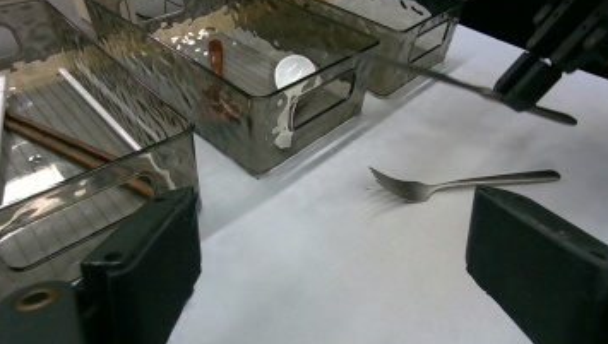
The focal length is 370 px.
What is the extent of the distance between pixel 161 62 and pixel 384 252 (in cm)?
24.1

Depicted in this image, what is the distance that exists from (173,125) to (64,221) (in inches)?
4.06

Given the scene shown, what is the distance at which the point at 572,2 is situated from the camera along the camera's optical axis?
0.904 ft

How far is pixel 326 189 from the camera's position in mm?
303

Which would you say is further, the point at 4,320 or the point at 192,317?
the point at 192,317

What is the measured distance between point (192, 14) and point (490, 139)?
37.9 centimetres

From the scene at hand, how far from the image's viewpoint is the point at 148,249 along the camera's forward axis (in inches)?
2.70

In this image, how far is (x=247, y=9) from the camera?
444 millimetres

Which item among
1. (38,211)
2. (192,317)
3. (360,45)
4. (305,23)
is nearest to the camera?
(38,211)

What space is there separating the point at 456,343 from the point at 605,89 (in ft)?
1.45

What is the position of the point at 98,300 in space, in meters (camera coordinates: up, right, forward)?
(-0.022, -0.035, 0.063)

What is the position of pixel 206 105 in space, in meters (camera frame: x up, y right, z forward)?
(0.054, -0.079, 0.300)

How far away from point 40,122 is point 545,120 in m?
0.51

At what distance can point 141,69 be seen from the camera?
35.4 centimetres

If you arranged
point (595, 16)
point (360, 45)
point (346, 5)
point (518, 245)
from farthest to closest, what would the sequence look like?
point (346, 5) → point (360, 45) → point (595, 16) → point (518, 245)

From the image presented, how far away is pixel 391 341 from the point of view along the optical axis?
0.708 feet

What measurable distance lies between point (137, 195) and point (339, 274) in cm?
15.9

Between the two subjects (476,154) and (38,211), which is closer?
(38,211)

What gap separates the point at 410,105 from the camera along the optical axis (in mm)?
405

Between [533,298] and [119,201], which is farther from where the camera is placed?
[119,201]

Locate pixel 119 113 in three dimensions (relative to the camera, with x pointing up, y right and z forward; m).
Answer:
(0.052, -0.164, 0.328)

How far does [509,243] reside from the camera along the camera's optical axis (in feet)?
0.26

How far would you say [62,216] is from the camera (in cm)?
25.6
